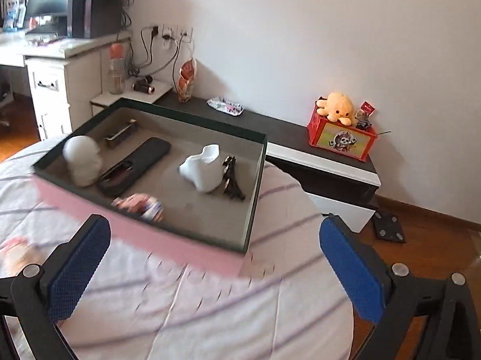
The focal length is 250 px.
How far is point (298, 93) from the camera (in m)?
1.266
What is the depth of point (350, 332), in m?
0.193
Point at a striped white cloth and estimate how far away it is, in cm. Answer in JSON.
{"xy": [202, 315], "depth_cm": 20.8}
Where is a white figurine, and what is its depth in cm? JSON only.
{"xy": [203, 171], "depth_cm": 33.9}
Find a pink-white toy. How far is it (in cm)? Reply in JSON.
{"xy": [150, 208], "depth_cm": 28.9}
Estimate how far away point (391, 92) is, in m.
1.102
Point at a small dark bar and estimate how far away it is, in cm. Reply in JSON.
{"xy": [120, 131], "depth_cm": 41.5}
